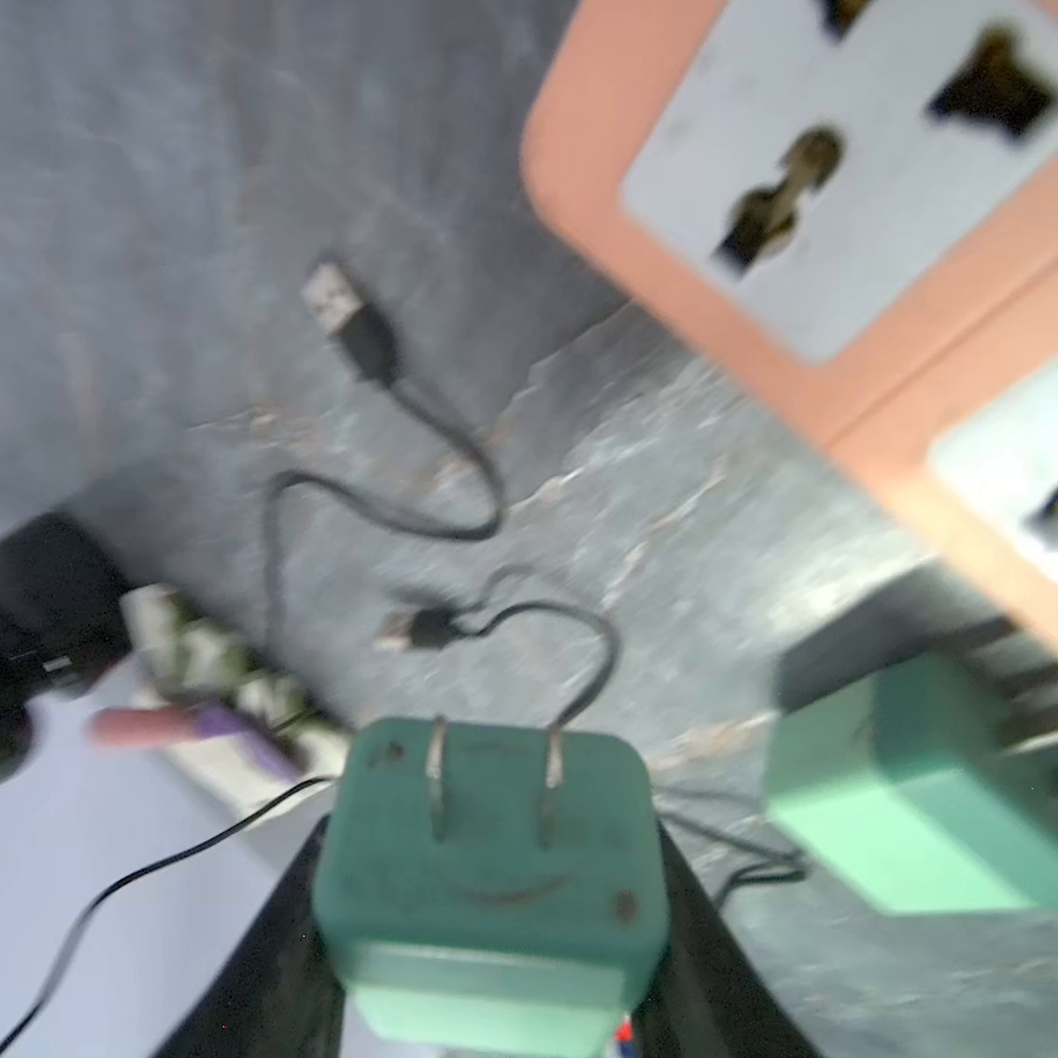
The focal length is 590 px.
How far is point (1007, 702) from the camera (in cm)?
11.9
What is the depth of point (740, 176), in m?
0.070
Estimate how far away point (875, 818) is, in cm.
11.7
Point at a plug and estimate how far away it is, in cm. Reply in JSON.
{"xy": [346, 317], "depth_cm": 14.6}
